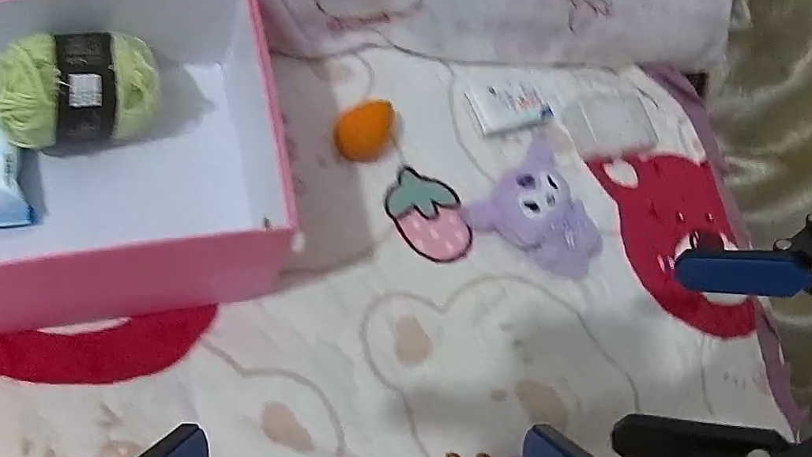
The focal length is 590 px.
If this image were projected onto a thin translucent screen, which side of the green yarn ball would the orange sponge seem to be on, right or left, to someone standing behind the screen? Left.
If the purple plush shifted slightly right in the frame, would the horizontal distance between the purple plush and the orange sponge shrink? No.
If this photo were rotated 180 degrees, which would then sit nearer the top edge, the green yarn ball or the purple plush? The purple plush.
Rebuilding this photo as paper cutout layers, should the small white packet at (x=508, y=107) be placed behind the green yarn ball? Yes.
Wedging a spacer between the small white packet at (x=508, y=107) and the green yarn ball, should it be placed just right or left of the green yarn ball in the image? Right.
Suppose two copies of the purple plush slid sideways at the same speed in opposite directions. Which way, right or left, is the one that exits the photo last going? Left.
